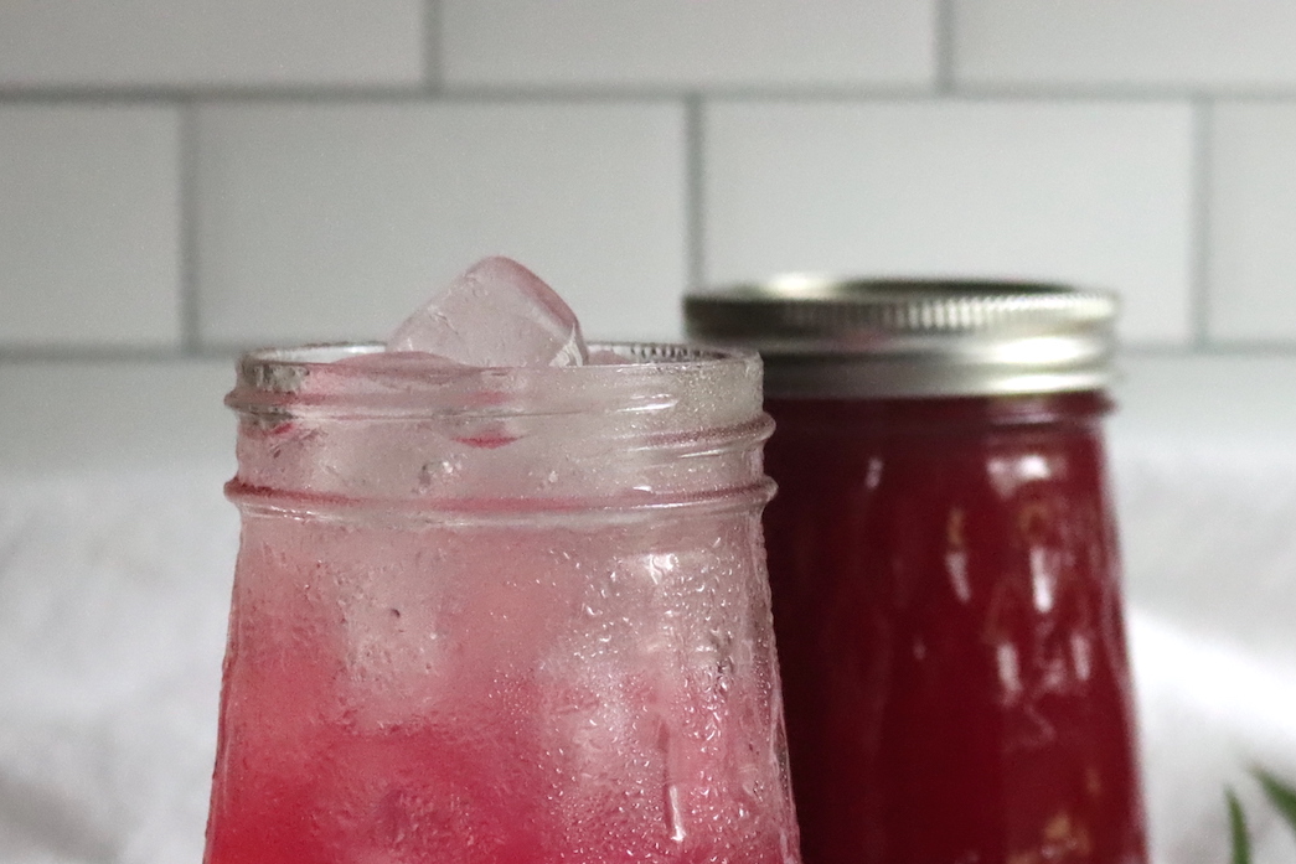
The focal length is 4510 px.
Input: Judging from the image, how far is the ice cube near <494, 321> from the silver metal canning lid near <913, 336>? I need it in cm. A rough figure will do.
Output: 12 centimetres
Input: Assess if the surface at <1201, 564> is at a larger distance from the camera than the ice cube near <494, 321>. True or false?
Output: true
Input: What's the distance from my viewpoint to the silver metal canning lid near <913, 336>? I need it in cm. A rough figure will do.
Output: 72 centimetres
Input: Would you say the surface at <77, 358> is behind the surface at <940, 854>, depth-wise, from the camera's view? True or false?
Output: true
